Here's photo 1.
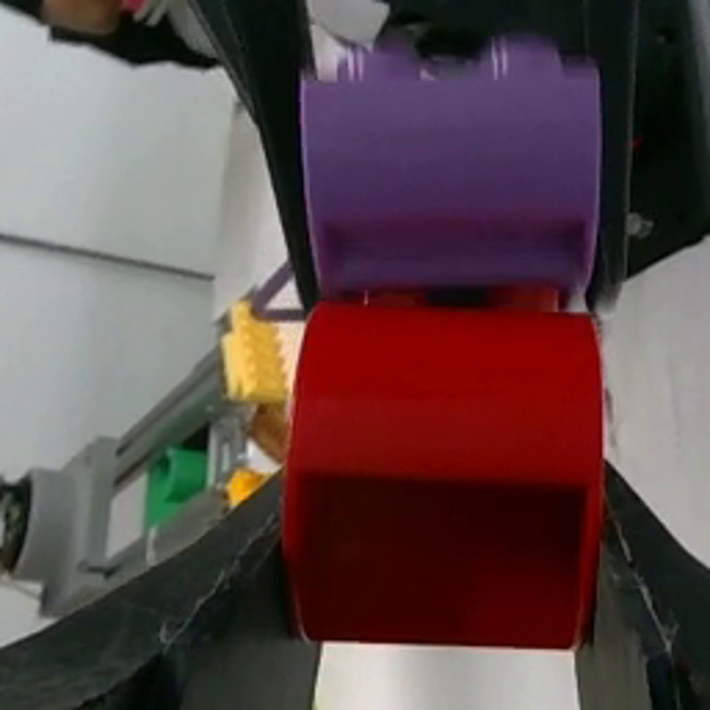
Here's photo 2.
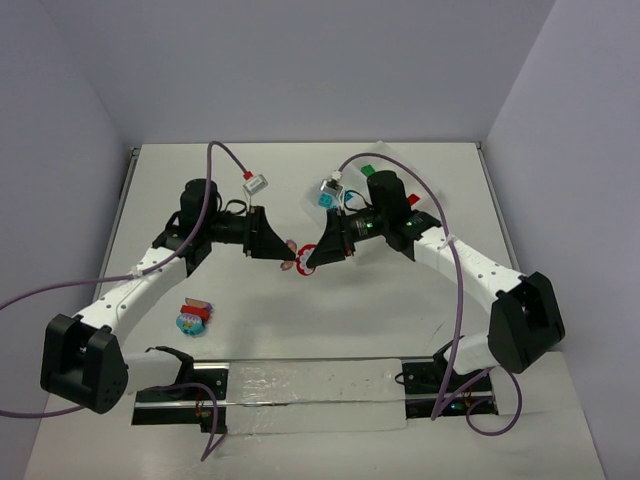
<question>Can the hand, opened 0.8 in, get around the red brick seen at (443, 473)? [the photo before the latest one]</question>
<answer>no</answer>
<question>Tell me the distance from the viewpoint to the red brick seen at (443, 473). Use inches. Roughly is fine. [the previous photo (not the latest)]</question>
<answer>4 in</answer>
